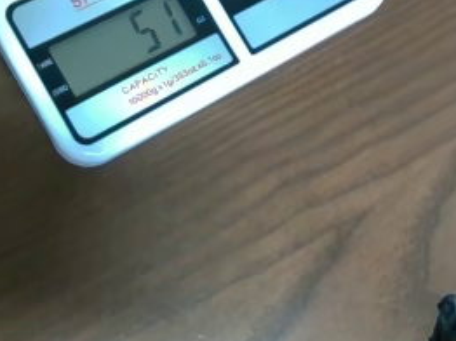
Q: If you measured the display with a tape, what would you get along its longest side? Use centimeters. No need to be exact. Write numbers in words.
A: five centimetres
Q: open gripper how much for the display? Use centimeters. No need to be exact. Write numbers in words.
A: two centimetres
